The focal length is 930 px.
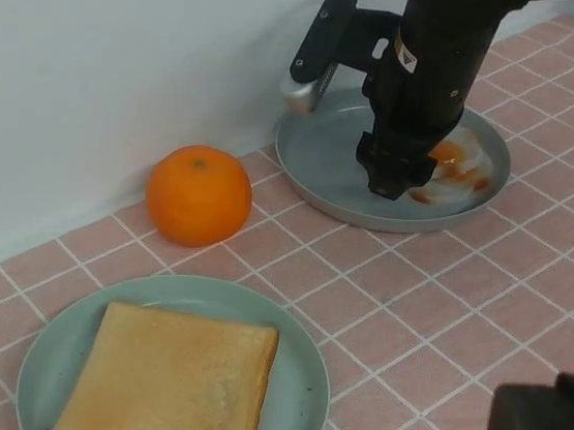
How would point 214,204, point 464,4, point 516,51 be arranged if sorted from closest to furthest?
point 464,4 < point 214,204 < point 516,51

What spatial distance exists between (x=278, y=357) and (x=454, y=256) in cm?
18.3

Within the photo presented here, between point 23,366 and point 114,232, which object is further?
point 114,232

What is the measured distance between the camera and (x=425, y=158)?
66.4cm

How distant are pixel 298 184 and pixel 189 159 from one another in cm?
11.0

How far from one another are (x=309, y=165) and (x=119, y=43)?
8.51 inches

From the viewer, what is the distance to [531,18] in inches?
39.75

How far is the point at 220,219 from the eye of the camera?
0.68 m

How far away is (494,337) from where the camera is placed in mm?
660

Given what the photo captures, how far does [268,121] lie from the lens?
2.612 ft

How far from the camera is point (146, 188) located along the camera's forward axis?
68.9cm

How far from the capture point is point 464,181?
77.7 cm

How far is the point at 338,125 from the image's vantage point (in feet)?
2.77

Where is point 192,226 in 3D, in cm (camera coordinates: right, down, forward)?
(-6.8, 0.9, 67.2)

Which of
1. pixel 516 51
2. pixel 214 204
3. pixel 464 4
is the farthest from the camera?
pixel 516 51

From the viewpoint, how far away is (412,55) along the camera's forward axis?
589 millimetres

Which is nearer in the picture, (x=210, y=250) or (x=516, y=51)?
(x=210, y=250)

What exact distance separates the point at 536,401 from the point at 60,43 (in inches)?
21.50

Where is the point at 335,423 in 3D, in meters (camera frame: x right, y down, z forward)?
(0.030, 0.130, 0.587)

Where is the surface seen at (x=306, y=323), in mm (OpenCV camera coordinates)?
(13, 76, 656)

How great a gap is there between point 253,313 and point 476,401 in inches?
6.06

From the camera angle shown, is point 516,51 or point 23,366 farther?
point 516,51

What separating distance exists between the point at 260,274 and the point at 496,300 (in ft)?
0.56
